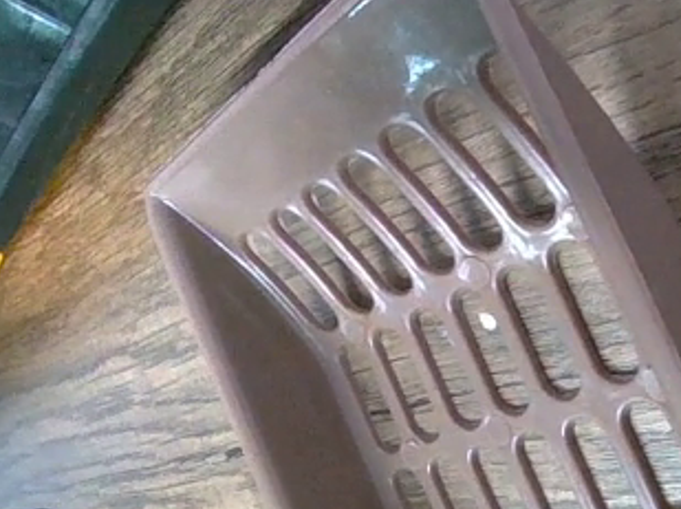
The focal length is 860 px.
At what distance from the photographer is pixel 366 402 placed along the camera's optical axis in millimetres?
162

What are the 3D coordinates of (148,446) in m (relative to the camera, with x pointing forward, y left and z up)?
(0.230, 0.049, -0.050)

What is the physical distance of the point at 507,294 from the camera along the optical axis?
13.2 cm

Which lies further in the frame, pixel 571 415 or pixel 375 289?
pixel 375 289

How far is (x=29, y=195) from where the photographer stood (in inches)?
7.16

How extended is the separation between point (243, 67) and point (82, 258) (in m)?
0.09

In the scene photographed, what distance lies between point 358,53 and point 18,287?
18.2cm

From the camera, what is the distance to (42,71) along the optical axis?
15.1cm

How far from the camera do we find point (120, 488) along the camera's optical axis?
24.8cm

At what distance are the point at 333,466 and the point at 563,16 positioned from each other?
89mm

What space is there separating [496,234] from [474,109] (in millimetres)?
21

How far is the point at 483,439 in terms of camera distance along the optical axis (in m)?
0.14

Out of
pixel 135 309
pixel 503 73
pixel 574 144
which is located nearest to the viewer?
pixel 574 144

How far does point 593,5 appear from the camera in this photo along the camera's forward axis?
0.11m

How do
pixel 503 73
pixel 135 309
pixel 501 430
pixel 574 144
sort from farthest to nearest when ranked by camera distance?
pixel 135 309 > pixel 501 430 > pixel 503 73 > pixel 574 144

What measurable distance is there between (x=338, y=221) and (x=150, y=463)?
0.380 ft

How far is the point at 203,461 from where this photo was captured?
0.21 meters

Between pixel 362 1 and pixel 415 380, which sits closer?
pixel 362 1

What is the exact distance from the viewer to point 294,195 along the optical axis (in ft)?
0.47

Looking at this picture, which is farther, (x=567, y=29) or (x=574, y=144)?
(x=567, y=29)

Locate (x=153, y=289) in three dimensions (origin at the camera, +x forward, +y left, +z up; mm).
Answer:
(210, 44, -8)

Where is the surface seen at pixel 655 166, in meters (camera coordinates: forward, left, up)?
(0.110, -0.042, 0.012)
